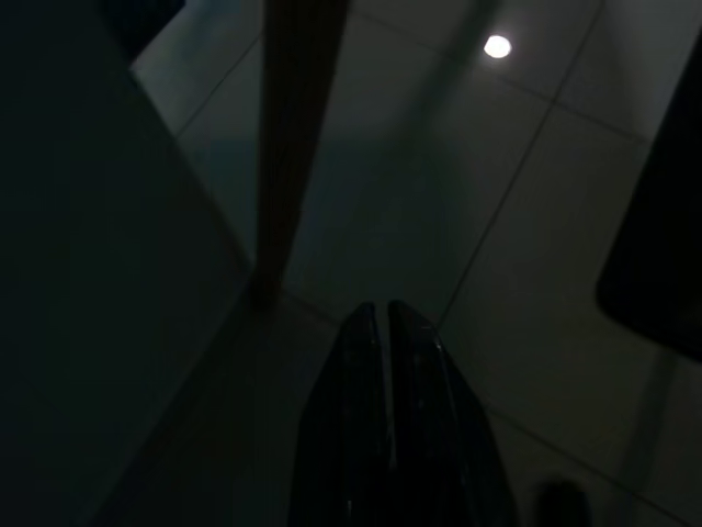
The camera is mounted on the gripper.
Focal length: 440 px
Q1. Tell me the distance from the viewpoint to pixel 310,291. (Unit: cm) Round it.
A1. It's roughly 70 centimetres from the lens.

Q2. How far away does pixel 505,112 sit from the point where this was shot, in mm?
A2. Somewhere near 801 millimetres.

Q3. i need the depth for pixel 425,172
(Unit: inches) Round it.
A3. Around 30 inches.

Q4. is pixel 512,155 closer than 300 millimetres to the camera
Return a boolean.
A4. False

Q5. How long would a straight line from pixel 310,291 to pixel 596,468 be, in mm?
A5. Close to 485 millimetres.

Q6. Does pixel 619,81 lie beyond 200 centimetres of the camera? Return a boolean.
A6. False

